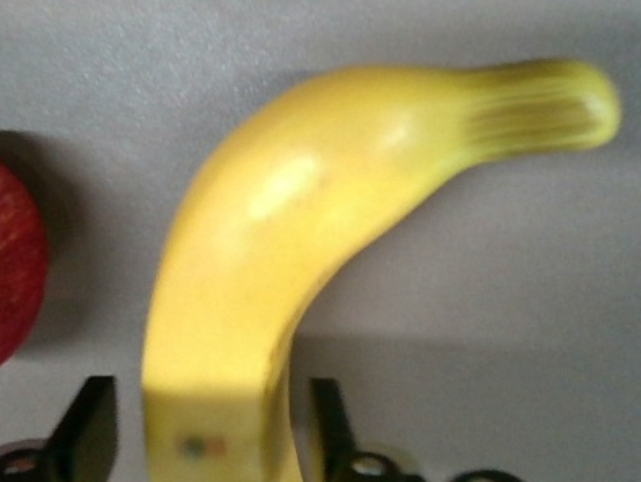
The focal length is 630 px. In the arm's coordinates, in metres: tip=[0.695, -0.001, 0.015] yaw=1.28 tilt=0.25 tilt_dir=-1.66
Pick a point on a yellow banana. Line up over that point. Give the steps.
Yellow banana: at (279, 238)
Spot straight below the gripper: (209, 432)
Offset right in the picture ≈ 0.025 m
Offset up in the picture ≈ 0.057 m
Picture right, in the arm's axes = (cos(yaw), sin(yaw)) = (cos(1.28), sin(1.28)) = (0.287, 0.958)
Picture up, in the arm's axes = (-sin(yaw), cos(yaw)) = (-0.958, 0.287)
Move = offset right × picture right + offset up × picture up = 0.025 × (0.287, 0.958) + 0.057 × (-0.958, 0.287) = (-0.047, 0.040) m
New position = tip + move = (0.695, -0.001) + (-0.047, 0.040) = (0.648, 0.039) m
Length of the move = √((-0.047)² + 0.040²) = 0.062 m
Already lined up (within 0.02 m)? 0.062 ≥ 0.02, so no
